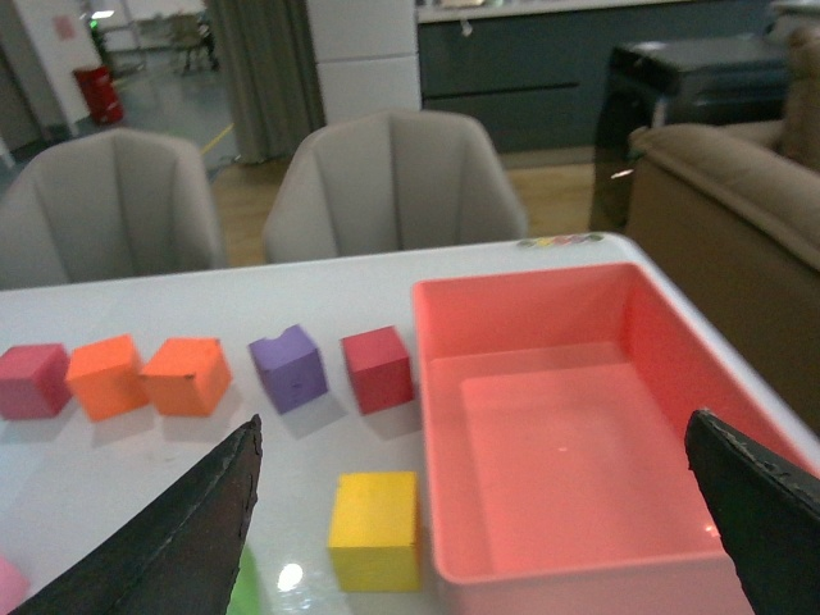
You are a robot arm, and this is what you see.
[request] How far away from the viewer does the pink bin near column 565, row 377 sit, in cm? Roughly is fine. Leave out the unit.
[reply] 54
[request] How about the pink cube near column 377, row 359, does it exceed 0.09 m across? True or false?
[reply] false
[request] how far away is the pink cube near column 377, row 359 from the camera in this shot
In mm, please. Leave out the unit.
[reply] 502
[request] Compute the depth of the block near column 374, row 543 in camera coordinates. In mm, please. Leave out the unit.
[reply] 344
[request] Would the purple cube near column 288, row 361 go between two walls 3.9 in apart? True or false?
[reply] true
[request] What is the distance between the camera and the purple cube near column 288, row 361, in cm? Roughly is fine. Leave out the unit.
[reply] 52
